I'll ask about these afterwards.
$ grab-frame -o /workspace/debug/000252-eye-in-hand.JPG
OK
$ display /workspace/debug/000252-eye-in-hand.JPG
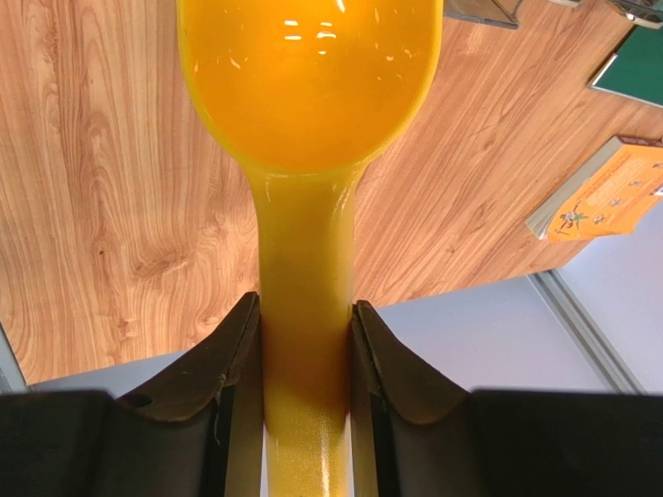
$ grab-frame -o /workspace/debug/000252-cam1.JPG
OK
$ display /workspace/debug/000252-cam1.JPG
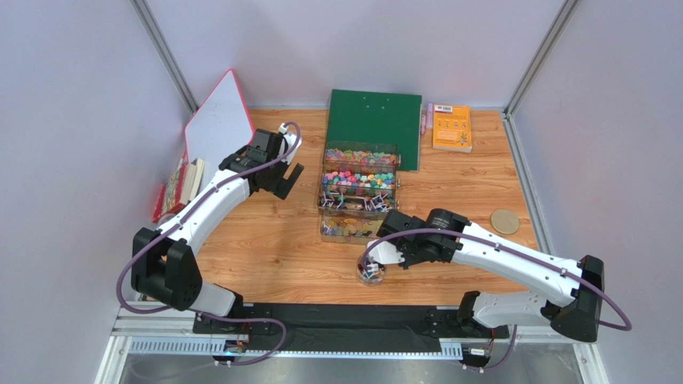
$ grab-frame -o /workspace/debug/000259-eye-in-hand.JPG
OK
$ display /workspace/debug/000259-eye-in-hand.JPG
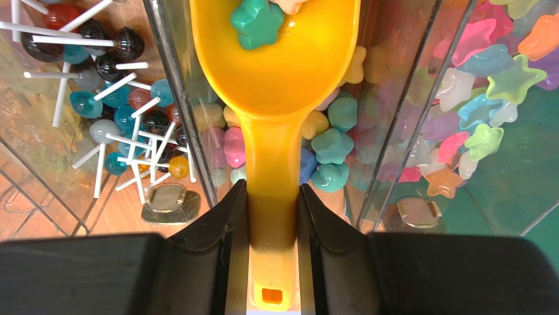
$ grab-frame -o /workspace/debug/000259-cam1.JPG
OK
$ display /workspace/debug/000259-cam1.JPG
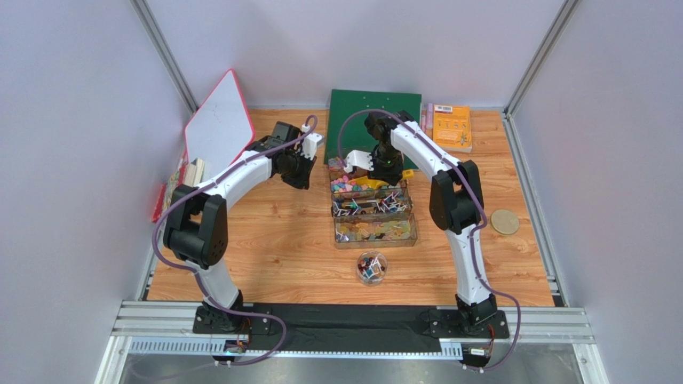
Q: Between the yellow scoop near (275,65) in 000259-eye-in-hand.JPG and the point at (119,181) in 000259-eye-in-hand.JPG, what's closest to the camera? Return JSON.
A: {"estimate": "yellow scoop near (275,65) in 000259-eye-in-hand.JPG"}
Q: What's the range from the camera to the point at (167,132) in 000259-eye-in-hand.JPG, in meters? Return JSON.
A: {"estimate_m": 0.176}
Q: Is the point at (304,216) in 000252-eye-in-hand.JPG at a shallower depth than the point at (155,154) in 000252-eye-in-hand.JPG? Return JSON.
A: {"estimate": true}
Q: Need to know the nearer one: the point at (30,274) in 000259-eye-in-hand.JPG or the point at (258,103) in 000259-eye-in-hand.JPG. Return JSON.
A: {"estimate": "point at (30,274) in 000259-eye-in-hand.JPG"}
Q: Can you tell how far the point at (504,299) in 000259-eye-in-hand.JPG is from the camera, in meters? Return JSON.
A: {"estimate_m": 0.030}
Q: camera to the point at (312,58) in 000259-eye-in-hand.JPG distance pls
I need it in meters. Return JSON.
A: {"estimate_m": 0.104}
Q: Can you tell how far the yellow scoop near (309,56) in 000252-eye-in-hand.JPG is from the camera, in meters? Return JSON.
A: {"estimate_m": 0.100}
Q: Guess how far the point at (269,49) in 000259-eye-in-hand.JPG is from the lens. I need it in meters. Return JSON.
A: {"estimate_m": 0.106}
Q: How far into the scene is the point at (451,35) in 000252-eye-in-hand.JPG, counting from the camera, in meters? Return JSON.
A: {"estimate_m": 0.298}
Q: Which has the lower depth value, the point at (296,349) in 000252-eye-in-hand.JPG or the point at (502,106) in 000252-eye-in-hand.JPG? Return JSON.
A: {"estimate": "point at (296,349) in 000252-eye-in-hand.JPG"}
